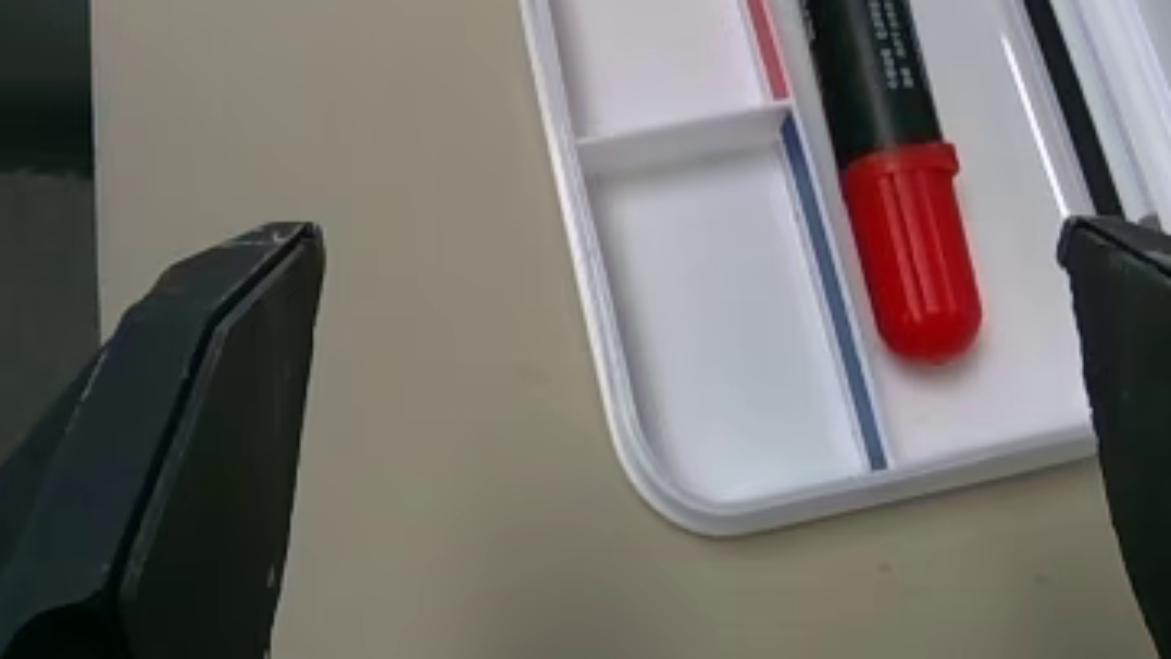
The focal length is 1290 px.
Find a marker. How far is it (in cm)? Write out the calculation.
Location: (898, 164)
Endpoints: (809, 36), (908, 13)
Size in pixels = √((908 − 809)² + (36 − 13)²) = 102 px
Real size ≈ 1.6 cm
Distance = focal length × real size / size in pixels = 1290 × 1.6 / 102 = 20.2 cm
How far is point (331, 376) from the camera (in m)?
0.208
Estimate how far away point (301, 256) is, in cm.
11.2
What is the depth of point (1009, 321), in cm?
20.3
